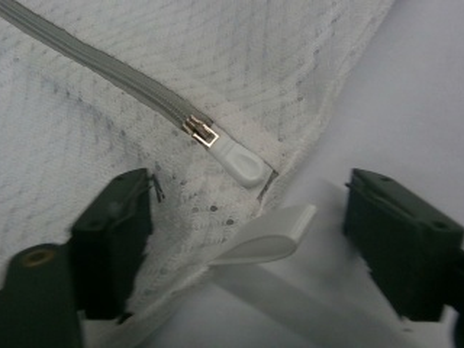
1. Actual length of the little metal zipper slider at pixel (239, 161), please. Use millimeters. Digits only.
30
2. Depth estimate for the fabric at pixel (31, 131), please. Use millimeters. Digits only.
109
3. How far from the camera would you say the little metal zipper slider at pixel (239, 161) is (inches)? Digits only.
3.7
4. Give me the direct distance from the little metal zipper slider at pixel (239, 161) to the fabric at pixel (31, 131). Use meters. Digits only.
0.074
